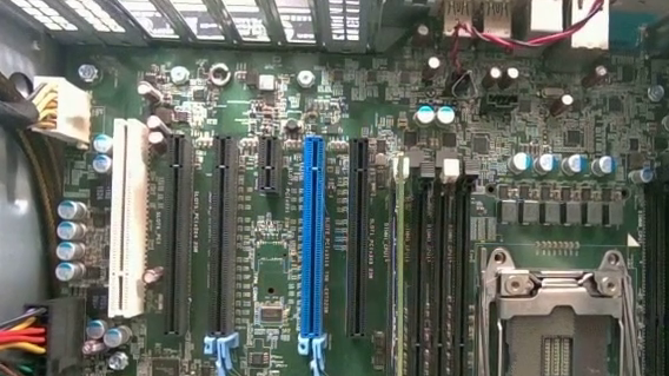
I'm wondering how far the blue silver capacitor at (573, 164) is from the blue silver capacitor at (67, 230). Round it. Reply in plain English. The Euclidean distance from the blue silver capacitor at (67, 230) to the blue silver capacitor at (573, 164) measures 23 cm.
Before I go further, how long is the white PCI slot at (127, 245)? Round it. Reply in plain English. In real life, the white PCI slot at (127, 245) is about 9 cm long.
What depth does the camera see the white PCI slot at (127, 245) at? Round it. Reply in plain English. The camera sees the white PCI slot at (127, 245) at a depth of 20 cm.
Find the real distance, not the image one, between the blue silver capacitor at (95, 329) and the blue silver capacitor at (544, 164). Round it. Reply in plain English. The straight-line distance between the blue silver capacitor at (95, 329) and the blue silver capacitor at (544, 164) is 22 cm.
